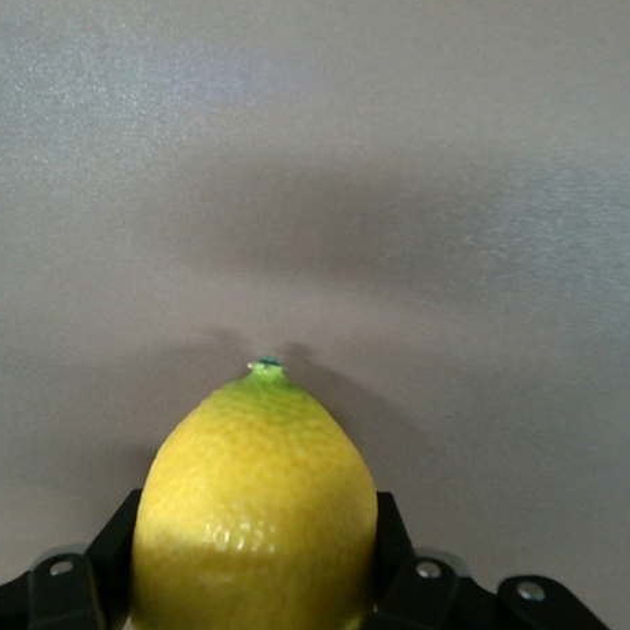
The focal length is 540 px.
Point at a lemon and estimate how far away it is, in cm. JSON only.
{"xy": [255, 528], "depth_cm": 11.2}
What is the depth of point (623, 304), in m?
0.159
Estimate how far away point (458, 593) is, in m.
0.106
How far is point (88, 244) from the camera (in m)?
0.152
